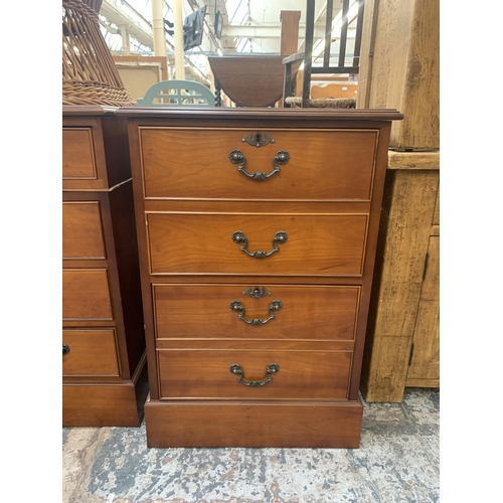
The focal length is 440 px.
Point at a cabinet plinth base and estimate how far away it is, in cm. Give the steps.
Location: (252, 425)
Edges: (147, 425), (360, 425)
Size in the image = 360 - 147 = 213 px
Actual size: about 50.8 cm
Depth = focal length * actual size / size in the image = 440 * 50.8 / 213 = 104.9 cm
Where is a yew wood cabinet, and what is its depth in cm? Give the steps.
Location: (256, 270)
Edges: (249, 445), (262, 110)
Size in the image = sqrt((262 - 249)^2 + (445 - 110)^2) = 335 px
Actual size: about 71.9 cm
Depth = focal length * actual size / size in the image = 440 * 71.9 / 335 = 94.4 cm
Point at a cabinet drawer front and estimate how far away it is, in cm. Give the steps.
Location: (224, 180)
Edges: (142, 162), (373, 166)
Size in the image = sqrt((373 - 142)^2 + (166 - 162)^2) = 231 px
Actual size: about 46.3 cm
Depth = focal length * actual size / size in the image = 440 * 46.3 / 231 = 88.2 cm
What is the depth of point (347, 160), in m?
0.889
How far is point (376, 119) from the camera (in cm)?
85.8
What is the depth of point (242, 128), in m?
0.869
